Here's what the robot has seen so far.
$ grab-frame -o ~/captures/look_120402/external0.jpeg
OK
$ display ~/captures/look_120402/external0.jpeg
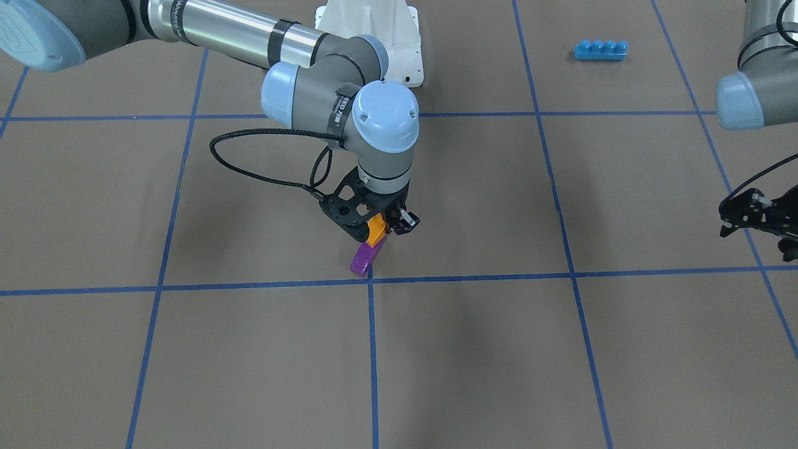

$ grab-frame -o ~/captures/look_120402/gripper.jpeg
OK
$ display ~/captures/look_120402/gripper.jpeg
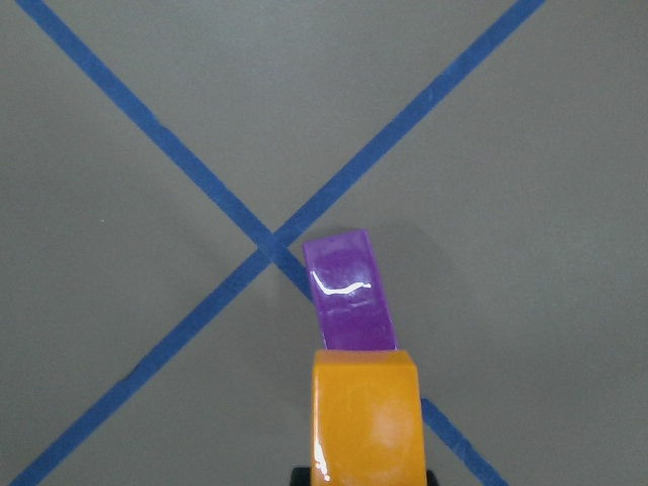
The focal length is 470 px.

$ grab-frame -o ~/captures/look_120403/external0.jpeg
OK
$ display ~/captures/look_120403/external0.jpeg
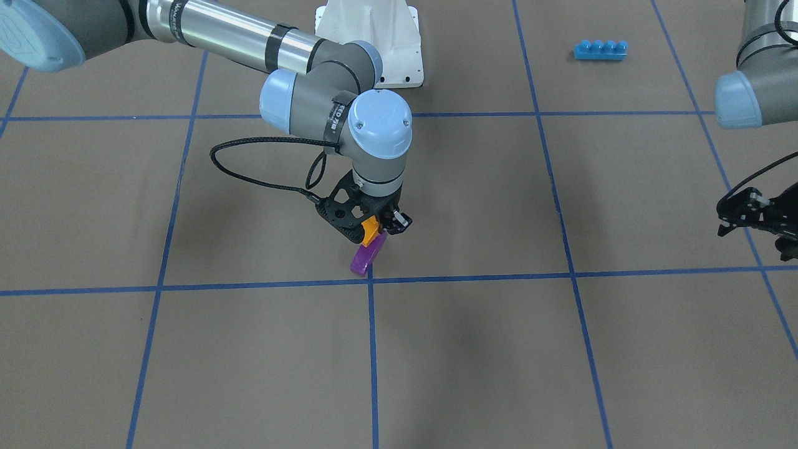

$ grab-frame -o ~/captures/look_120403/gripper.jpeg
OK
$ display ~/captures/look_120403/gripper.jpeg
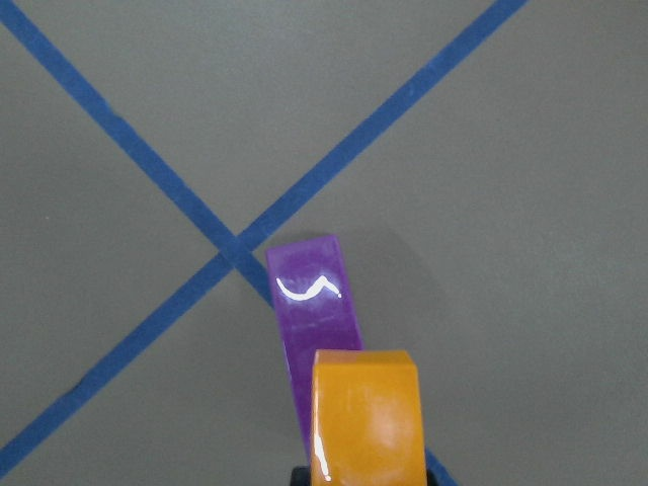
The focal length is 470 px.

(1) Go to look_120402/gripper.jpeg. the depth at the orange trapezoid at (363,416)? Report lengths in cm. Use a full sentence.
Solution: Looking through the camera, the orange trapezoid at (363,416) is about 13.7 centimeters away.
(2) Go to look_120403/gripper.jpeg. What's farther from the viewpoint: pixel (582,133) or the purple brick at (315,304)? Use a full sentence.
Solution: Between pixel (582,133) and the purple brick at (315,304), the object deeper in the scene is pixel (582,133).
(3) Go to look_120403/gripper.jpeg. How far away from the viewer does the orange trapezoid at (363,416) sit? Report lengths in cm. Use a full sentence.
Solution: Relative to the camera, the orange trapezoid at (363,416) sits at a depth of 13.5 centimeters.
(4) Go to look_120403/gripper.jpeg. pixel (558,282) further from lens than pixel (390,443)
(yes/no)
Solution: Yes
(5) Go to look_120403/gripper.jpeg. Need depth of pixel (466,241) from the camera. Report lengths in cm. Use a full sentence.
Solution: Looking through the camera, pixel (466,241) is about 21.6 centimeters away.
